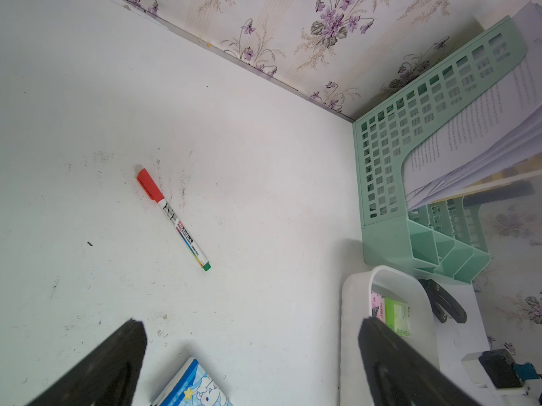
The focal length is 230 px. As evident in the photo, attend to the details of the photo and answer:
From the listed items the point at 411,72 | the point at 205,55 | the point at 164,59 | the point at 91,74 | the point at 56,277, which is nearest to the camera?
the point at 56,277

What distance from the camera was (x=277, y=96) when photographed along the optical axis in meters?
0.46

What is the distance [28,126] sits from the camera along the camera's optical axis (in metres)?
0.23

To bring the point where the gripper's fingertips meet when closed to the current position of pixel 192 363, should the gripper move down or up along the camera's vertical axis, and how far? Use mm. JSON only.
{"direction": "down", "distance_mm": 109}

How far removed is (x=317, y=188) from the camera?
446 mm

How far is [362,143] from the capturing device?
54.3 centimetres

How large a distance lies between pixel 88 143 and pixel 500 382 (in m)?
0.56

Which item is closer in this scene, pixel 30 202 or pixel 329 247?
pixel 30 202

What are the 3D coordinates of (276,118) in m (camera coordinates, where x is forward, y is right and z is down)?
(0.440, 0.009, -0.153)

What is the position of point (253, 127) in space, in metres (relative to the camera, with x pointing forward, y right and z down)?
(0.402, -0.032, -0.127)

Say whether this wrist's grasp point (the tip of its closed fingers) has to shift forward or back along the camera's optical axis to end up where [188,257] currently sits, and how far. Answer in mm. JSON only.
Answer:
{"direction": "forward", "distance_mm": 186}

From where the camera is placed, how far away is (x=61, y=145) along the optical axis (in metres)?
0.24

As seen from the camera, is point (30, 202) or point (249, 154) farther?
point (249, 154)

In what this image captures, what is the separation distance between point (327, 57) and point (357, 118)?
205mm

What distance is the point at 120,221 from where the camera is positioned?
25.1 centimetres

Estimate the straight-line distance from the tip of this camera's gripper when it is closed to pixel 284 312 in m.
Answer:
0.26

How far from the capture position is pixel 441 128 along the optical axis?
0.41 m

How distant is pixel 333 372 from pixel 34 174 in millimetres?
451

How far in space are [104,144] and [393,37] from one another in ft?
1.71

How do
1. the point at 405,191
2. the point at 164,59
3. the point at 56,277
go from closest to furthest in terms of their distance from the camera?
the point at 56,277 → the point at 164,59 → the point at 405,191

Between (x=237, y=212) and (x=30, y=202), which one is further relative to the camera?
(x=237, y=212)

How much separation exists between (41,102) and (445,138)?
567 millimetres

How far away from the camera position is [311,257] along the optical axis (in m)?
0.39

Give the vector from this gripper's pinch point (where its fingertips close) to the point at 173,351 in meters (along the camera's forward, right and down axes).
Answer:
(0.151, -0.101, 0.104)

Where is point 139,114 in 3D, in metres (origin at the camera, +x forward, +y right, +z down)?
(0.295, -0.179, -0.112)

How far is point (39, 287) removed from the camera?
20.0cm

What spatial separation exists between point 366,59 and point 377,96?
0.371 feet
